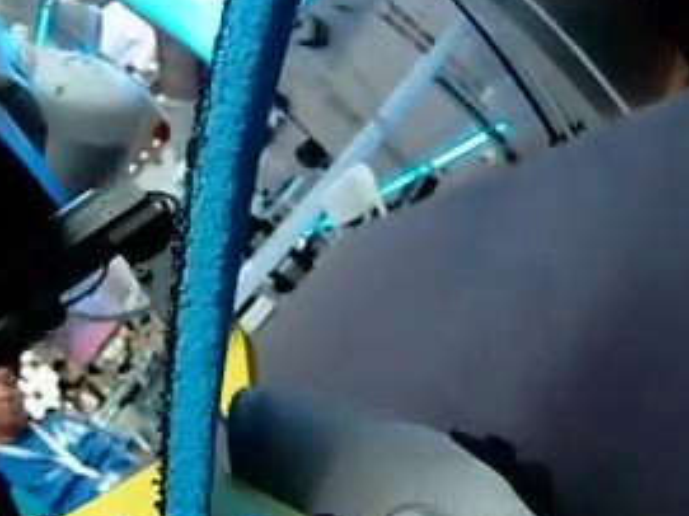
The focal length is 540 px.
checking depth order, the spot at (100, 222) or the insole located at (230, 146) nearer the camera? insole located at (230, 146)
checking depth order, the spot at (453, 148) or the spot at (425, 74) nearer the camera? spot at (425, 74)
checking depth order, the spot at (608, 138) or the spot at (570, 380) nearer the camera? spot at (570, 380)
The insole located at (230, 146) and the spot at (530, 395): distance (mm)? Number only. 217
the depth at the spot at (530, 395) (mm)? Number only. 234
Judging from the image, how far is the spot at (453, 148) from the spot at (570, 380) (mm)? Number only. 3760
